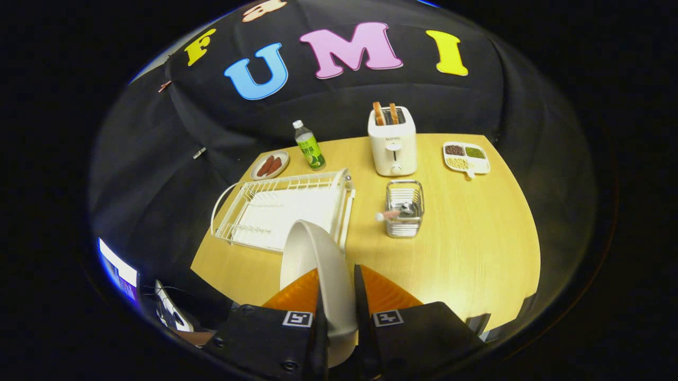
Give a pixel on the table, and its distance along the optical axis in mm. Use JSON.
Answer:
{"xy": [476, 254], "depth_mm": 267}

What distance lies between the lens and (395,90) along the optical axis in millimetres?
550

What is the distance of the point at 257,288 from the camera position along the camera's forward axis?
1.173ft

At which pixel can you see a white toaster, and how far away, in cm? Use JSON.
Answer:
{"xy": [392, 143], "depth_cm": 40.1}

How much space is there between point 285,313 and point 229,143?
1.15 meters

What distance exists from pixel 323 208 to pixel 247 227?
277 mm

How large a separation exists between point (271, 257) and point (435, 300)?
1.354 feet

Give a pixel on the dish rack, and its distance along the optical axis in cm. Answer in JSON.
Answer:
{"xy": [284, 209], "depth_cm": 51.7}

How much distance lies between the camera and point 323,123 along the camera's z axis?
2.396 ft

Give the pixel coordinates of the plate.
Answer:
(317, 259)

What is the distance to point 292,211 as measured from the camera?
50.3cm

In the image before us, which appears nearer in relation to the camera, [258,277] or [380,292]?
[380,292]

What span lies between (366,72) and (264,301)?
3.020 feet

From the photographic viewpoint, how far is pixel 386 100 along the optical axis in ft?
1.96

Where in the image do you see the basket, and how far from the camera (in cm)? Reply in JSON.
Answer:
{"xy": [404, 208], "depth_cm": 33.9}

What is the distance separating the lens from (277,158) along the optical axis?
0.74 m

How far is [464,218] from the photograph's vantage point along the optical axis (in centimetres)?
33.6

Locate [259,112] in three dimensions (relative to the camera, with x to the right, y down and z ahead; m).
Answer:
(-0.411, -0.481, 0.684)

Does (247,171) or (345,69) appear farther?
(247,171)

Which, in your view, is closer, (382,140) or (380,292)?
(380,292)

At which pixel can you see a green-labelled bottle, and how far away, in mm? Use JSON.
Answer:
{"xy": [310, 145], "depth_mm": 535}

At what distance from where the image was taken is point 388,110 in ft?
1.56

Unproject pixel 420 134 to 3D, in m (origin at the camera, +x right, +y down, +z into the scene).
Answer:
(0.323, -0.302, 0.631)
